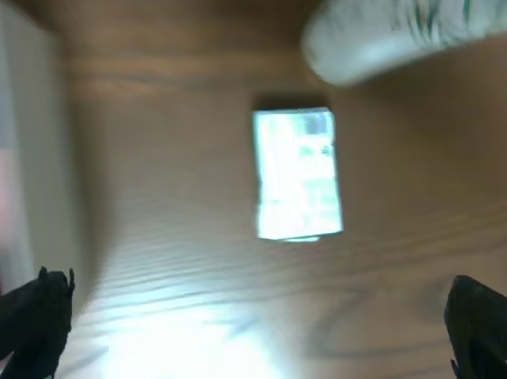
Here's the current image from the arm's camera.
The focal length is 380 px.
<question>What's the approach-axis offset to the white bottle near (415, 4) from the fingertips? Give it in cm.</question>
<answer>7.5 cm.</answer>
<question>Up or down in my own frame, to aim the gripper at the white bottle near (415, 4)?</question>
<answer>Up.</answer>
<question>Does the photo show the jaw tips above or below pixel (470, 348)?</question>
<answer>Above.</answer>
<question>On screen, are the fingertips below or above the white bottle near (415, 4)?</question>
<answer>Below.</answer>
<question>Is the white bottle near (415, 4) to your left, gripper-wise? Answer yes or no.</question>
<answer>No.</answer>
